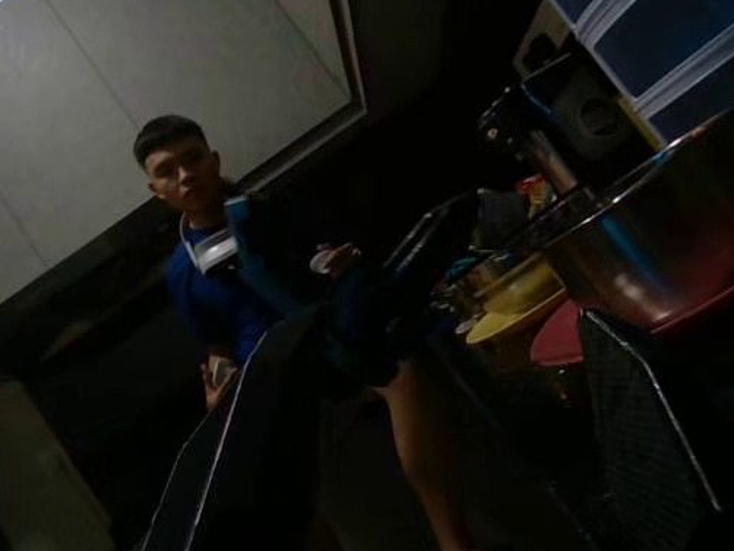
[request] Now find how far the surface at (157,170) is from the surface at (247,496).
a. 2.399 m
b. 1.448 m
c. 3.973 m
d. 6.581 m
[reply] b.
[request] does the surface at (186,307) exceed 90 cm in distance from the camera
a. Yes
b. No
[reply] a.
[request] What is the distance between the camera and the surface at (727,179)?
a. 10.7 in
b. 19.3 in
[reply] a.
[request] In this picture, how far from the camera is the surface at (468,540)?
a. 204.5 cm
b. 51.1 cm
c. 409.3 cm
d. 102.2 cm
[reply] d.
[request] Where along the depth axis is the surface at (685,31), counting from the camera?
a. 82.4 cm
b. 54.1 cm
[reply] b.
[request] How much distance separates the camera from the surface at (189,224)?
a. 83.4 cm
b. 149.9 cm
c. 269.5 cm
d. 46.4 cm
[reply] b.
